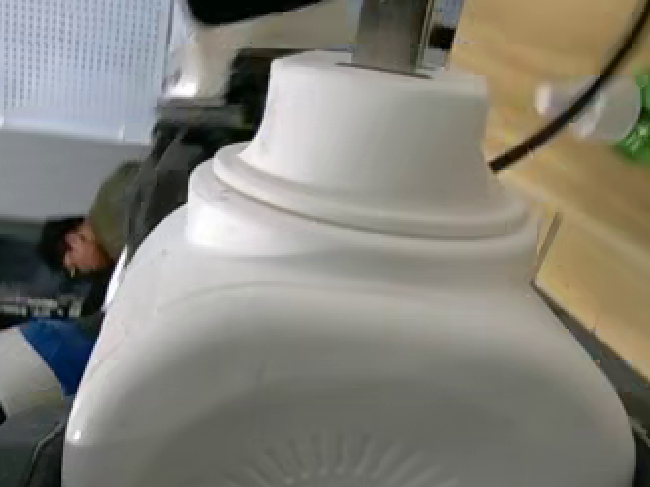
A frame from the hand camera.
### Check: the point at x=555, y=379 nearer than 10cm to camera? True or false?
True.

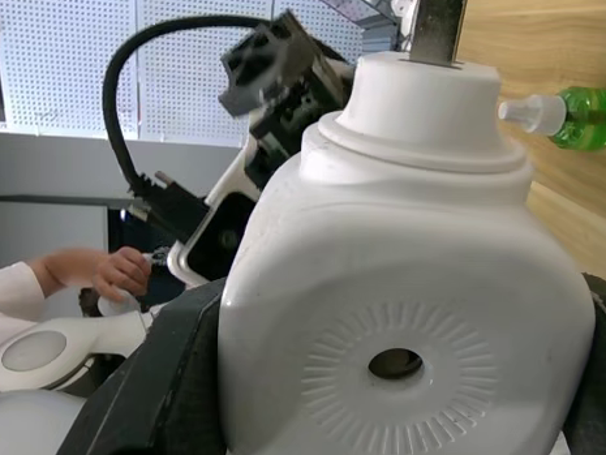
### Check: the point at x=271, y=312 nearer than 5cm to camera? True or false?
False.

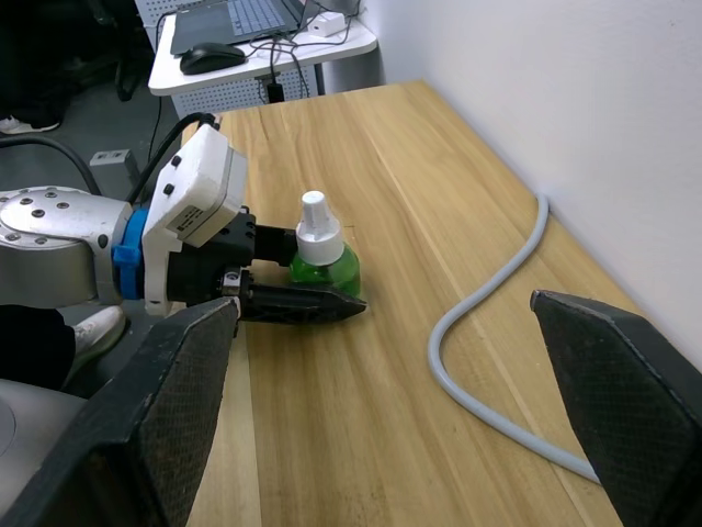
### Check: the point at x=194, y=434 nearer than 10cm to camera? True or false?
True.

